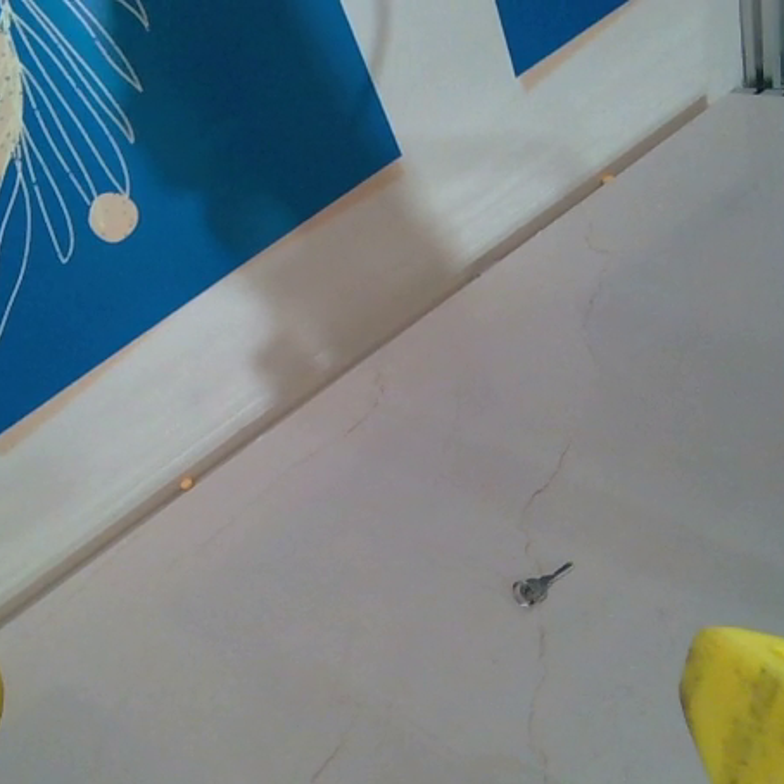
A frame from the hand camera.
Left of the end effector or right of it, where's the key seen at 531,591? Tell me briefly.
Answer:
Right!
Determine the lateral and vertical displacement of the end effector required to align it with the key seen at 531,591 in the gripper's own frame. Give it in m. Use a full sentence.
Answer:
It's 0.112 m right and 0.186 m down in the gripper's frame.
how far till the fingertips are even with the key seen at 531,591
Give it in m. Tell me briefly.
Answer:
About 0.235 m.
